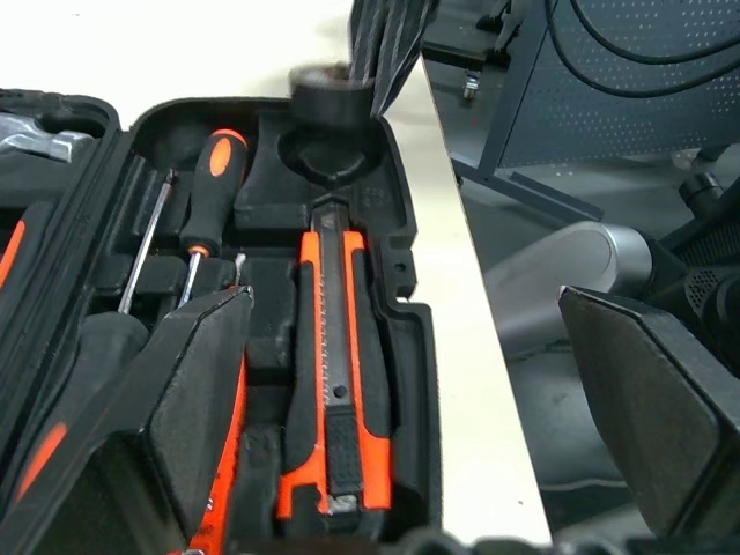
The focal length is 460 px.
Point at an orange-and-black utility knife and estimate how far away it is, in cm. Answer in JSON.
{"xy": [335, 482], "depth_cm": 14.6}
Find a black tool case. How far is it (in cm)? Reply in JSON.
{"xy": [132, 430], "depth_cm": 5.7}
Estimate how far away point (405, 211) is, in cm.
21.3
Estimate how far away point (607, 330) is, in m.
0.085
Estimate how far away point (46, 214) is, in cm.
20.0
